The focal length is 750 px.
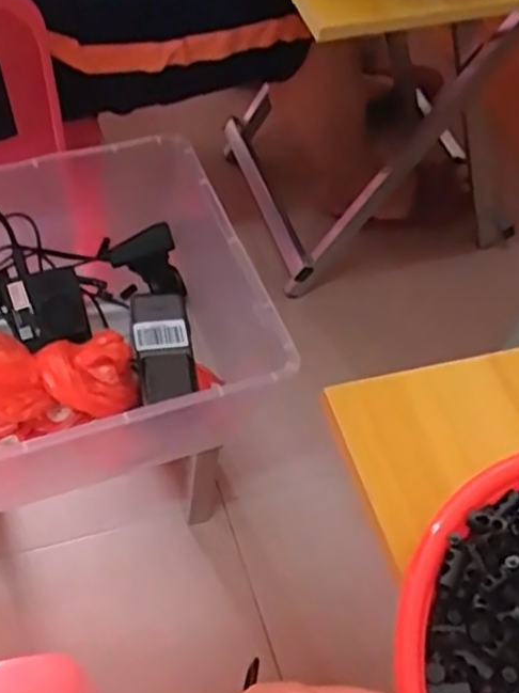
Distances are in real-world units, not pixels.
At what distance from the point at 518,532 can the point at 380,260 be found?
889 millimetres

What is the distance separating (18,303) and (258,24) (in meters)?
0.373

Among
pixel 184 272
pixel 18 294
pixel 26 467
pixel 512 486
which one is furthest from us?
pixel 184 272

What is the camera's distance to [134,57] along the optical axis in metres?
0.733

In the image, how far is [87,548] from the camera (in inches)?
34.43

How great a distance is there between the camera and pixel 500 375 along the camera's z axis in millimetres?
449

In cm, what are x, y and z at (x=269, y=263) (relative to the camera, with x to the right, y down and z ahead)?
(1.4, -12.4, 113.8)

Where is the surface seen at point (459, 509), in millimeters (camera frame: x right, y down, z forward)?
(95, 78, 362)

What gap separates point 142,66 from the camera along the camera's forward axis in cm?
74.6

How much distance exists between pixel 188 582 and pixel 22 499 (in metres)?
0.322

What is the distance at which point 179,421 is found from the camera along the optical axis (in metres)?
0.614

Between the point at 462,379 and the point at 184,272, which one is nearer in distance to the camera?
the point at 462,379

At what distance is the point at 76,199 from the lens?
789 millimetres

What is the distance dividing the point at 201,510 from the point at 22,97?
50.3 cm

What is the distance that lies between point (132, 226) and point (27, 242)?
0.457 ft

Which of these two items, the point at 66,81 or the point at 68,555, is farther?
the point at 68,555

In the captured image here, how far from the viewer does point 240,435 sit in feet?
3.108

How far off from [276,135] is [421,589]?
1.033 metres

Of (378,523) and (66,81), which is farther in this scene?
(66,81)

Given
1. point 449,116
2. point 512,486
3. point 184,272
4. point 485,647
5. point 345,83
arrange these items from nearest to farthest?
point 485,647, point 512,486, point 184,272, point 449,116, point 345,83

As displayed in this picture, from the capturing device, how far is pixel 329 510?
0.957 meters

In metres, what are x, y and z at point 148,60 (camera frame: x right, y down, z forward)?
(-0.110, -0.282, 0.747)

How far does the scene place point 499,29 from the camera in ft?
2.873
